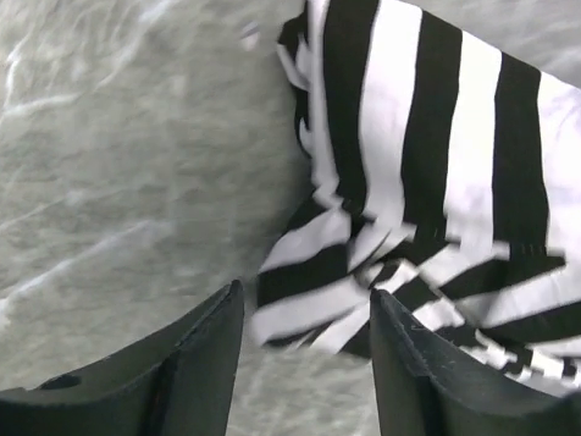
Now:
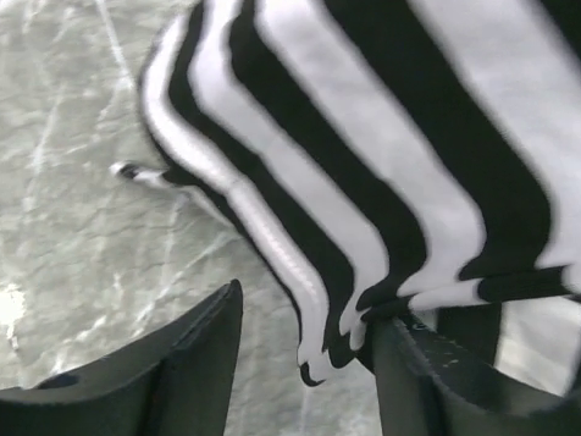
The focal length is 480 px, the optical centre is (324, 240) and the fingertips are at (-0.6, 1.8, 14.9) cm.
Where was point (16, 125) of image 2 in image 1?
[283, 22]
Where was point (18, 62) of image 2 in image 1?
out of view
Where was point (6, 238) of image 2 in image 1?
[249, 132]
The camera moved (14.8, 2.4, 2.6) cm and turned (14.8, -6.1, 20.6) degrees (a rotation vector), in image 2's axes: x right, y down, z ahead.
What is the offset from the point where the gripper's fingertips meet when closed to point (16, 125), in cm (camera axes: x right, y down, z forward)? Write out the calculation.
Same point in image 1: (283, 22)
Lens distortion: small
With the camera's turn undone = (283, 22) rotated by (-14.8, 6.1, -20.6) degrees = (288, 174)
Shift in x = 288 - 16 = 272 px
Pixels from centre = 288 - 324 = -36 px
Depth = (focal length × move right - pixels from centre × move ahead) / shift = (480 × 14.8 - (-36) × 2.6) / 272 = (7104 - (-93.6)) / 272 = 7197.6 / 272 = 26.5 cm
Right of the camera ≈ -17.3 cm
Down from the camera ≈ -6.4 cm
Offset = (right, down, depth) - fingertips = (-17.3, -6.4, 26.5) - (-0.6, 1.8, 14.9) = (-16.7, -8.2, 11.6) cm
Between the fingers? no
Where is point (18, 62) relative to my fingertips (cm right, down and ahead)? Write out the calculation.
Same point in image 1: out of view, so can't triangulate
Depth by eye ≈ 26.8 cm
Right of the camera ≈ -17.3 cm
Down from the camera ≈ -10.0 cm
Offset = (right, down, depth) - fingertips = (-17.3, -10.0, 26.8) - (-0.6, 1.8, 14.9) = (-16.7, -11.8, 11.9) cm
Between the fingers? no
